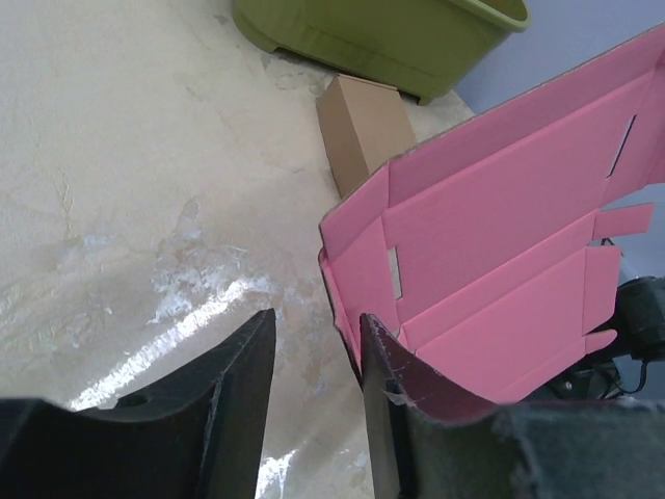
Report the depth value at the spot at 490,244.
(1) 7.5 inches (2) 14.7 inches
(1) 7.5 inches
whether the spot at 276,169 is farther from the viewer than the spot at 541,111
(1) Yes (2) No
(1) Yes
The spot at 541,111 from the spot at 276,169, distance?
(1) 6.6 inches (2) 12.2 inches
(2) 12.2 inches
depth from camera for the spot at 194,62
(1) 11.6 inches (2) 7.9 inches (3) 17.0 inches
(3) 17.0 inches
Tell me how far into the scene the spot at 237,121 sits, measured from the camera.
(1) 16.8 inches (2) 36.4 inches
(1) 16.8 inches
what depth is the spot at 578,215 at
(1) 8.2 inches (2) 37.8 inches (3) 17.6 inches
(1) 8.2 inches
